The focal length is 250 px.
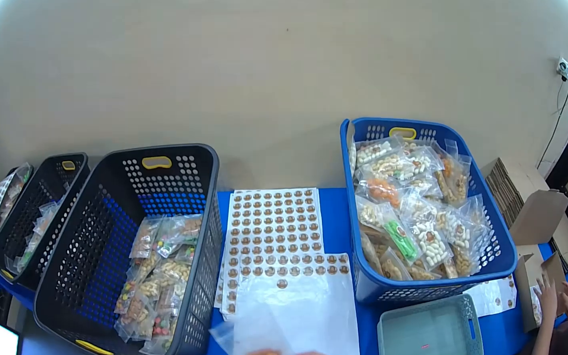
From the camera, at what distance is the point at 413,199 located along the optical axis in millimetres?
610

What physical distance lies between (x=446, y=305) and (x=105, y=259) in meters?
1.088

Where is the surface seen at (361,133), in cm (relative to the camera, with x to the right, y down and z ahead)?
(25.3, -14.7, 76.5)

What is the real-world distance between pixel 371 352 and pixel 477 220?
47.8 cm

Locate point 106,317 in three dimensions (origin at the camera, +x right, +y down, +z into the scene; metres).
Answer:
(-0.545, 0.407, 0.503)

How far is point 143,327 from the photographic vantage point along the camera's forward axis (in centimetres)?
51.6

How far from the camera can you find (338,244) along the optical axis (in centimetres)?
78.0

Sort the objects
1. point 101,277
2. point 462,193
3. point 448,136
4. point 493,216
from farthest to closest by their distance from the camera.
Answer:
point 448,136
point 462,193
point 101,277
point 493,216

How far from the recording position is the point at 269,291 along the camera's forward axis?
670 millimetres

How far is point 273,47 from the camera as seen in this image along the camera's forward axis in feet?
2.714

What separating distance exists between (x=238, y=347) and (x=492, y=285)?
3.073 ft

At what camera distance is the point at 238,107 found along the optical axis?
757 millimetres

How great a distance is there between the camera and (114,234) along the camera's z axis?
0.649 meters

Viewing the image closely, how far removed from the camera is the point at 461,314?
1.713ft

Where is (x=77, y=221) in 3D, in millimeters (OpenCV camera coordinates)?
(-582, 107, 500)

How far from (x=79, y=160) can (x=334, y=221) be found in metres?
1.015

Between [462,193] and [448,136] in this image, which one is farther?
[448,136]

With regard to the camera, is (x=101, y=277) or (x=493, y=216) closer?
(x=493, y=216)

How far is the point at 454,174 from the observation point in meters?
0.679

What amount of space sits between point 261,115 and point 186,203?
1.279 feet

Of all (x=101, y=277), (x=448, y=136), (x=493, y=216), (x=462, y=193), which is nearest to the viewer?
(x=493, y=216)

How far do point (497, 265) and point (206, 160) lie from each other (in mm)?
839
